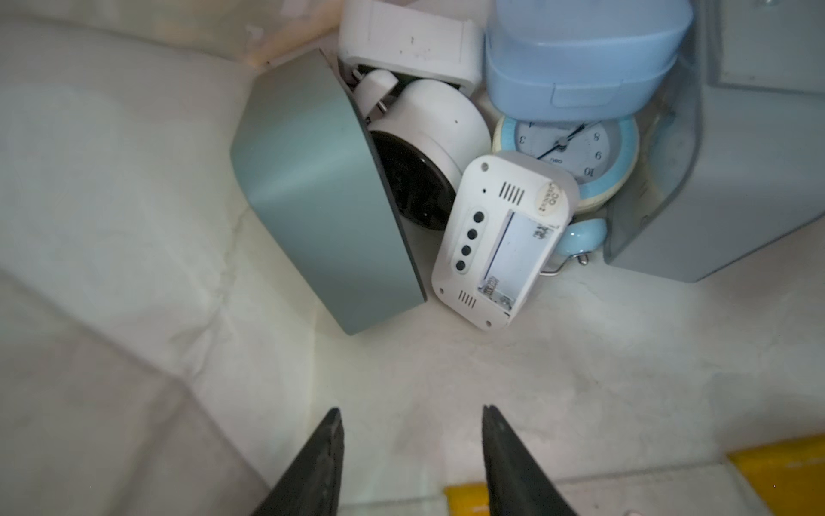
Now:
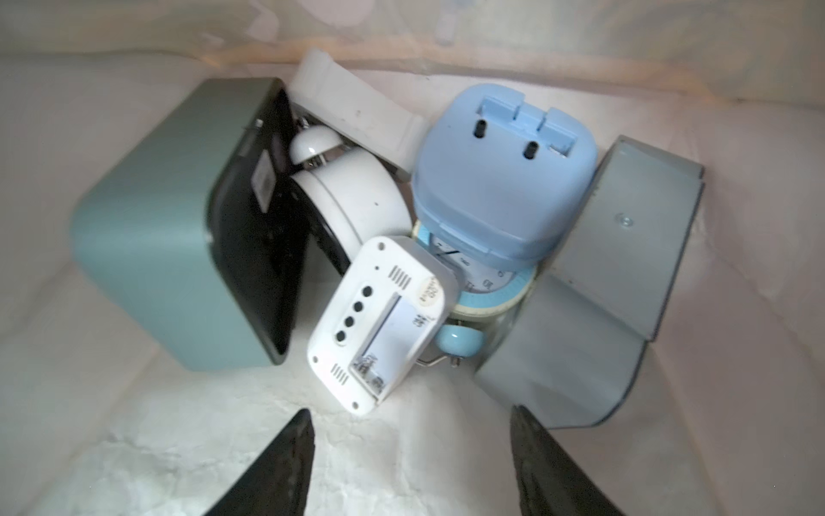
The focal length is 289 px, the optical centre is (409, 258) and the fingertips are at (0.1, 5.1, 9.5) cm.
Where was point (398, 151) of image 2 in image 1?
[460, 62]
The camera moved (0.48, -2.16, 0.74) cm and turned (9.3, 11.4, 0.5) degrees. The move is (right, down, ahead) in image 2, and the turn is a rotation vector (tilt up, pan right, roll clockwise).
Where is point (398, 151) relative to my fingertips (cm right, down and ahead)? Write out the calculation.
In image 1: (460, 62)
Lens distortion: small, but non-square pixels can throw off triangulation
Estimated depth ≈ 16.9 cm
Right of the camera ≈ -0.6 cm
Down from the camera ≈ -5.9 cm
Offset = (right, down, depth) - fingertips = (-0.6, -5.9, 16.9) - (0.1, 5.1, 9.5) = (-0.7, -11.0, 7.4) cm
Is that point where the fingertips would close? no
